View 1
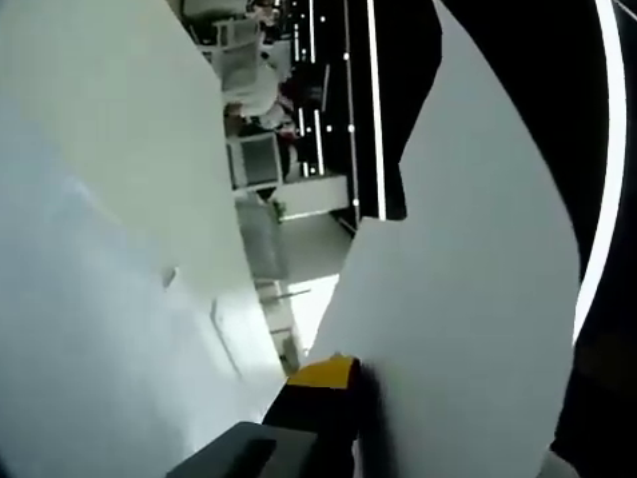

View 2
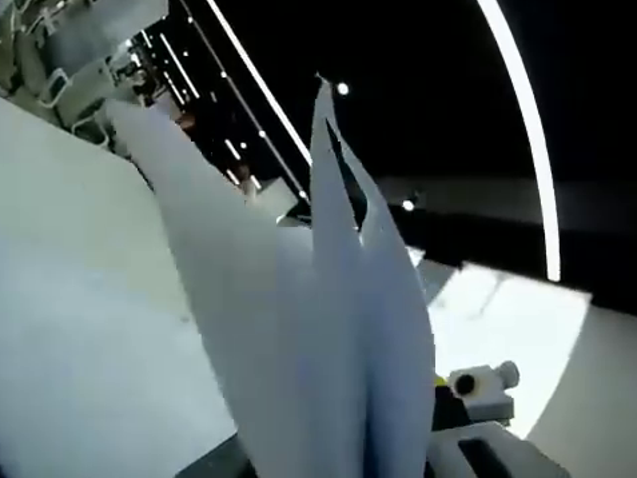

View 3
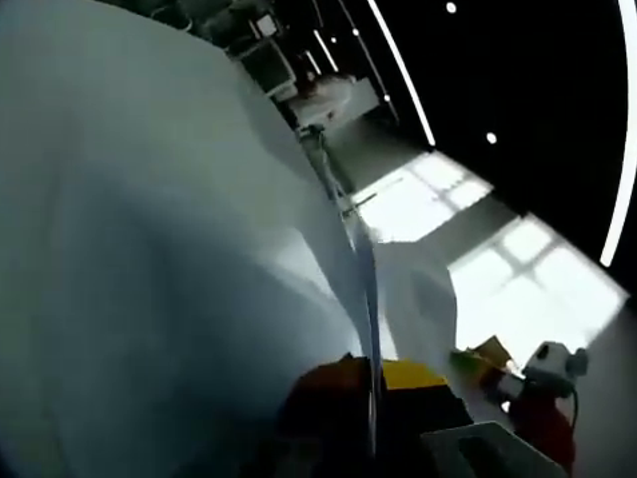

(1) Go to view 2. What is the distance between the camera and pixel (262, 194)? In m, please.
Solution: 5.95
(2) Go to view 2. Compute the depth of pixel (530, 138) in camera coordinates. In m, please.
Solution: 1.35
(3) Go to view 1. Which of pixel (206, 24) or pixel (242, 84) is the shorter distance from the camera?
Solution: pixel (242, 84)
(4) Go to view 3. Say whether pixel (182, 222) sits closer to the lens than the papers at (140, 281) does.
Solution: no
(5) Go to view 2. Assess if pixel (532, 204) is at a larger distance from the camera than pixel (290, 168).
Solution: no
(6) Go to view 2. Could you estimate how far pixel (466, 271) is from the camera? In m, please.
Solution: 3.14
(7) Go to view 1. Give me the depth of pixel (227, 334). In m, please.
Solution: 0.45
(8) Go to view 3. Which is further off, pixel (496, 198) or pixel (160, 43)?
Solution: pixel (496, 198)
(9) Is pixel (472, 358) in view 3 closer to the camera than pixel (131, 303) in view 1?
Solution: no
